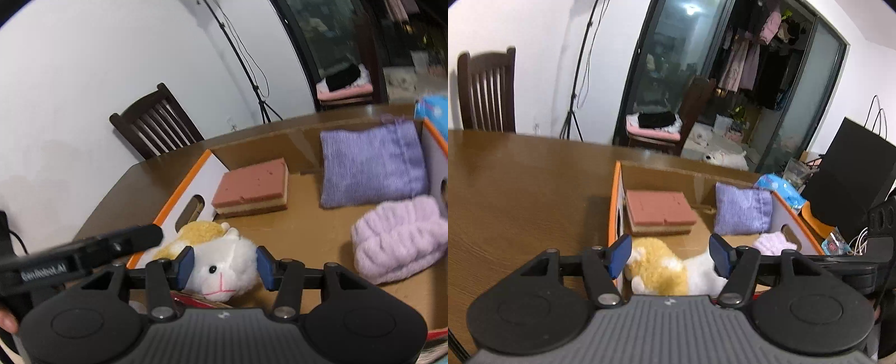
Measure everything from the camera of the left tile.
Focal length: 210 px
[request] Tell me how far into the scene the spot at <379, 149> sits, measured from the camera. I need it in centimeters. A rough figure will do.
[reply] 17 cm
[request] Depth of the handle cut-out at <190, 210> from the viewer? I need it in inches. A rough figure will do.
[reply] 11 in
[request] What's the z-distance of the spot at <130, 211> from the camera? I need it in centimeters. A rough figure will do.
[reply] 48 cm
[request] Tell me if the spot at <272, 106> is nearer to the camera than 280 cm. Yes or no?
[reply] yes
